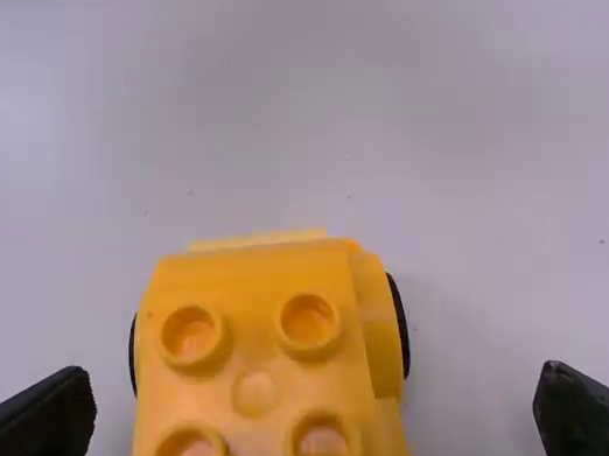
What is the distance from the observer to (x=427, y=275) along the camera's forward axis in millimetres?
136

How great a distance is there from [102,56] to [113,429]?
0.164 meters

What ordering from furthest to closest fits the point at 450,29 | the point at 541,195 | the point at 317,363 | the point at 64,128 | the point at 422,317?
1. the point at 450,29
2. the point at 64,128
3. the point at 541,195
4. the point at 422,317
5. the point at 317,363

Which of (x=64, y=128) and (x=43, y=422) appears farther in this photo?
(x=64, y=128)

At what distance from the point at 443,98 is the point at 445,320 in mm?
93

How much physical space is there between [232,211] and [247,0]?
5.16 inches

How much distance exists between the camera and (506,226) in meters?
0.144

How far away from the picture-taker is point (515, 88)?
18.1 cm

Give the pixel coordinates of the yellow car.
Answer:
[267,380]

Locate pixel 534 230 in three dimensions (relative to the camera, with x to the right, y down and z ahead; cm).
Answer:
(7.3, 0.1, 14.3)

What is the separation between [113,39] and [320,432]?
211 mm

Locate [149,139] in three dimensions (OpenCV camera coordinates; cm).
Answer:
(-5.9, -3.4, 17.5)

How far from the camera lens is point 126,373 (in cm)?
12.5

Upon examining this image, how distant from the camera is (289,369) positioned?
71 mm

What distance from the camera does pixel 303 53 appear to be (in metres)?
0.200

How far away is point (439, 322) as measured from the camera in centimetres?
12.8

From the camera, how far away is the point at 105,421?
0.389ft

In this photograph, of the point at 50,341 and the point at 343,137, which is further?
the point at 343,137
